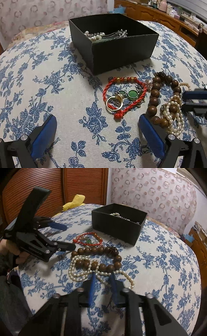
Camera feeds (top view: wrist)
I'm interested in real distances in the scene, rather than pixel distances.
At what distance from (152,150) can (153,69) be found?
0.465ft

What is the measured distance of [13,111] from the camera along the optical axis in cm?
10.9

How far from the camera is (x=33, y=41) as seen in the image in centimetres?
23.6

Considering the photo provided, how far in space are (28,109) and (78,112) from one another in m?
0.075

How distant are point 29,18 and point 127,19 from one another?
6.584ft

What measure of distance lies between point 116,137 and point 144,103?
0.197 ft

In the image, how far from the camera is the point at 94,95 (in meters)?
0.137

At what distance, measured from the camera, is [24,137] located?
0.057 meters

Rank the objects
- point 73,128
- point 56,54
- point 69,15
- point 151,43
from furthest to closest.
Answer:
point 69,15
point 56,54
point 151,43
point 73,128

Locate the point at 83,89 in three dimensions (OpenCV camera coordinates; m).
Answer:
(-0.028, 0.007, 0.142)

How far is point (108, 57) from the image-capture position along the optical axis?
0.141m

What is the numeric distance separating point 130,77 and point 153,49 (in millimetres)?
83

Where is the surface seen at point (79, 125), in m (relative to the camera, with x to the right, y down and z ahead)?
(-0.028, 0.047, 0.111)

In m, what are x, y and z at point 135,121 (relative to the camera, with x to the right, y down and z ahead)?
(0.039, 0.045, 0.117)

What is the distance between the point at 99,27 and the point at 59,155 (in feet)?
0.838

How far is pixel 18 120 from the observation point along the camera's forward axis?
103 mm

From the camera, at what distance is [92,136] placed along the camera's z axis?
103 millimetres

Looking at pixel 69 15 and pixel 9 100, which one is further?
pixel 69 15

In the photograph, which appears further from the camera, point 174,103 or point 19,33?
point 19,33

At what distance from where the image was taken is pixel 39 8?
3.984 ft

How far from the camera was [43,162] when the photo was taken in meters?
0.077

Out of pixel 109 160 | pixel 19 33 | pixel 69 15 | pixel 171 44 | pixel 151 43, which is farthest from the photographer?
pixel 69 15
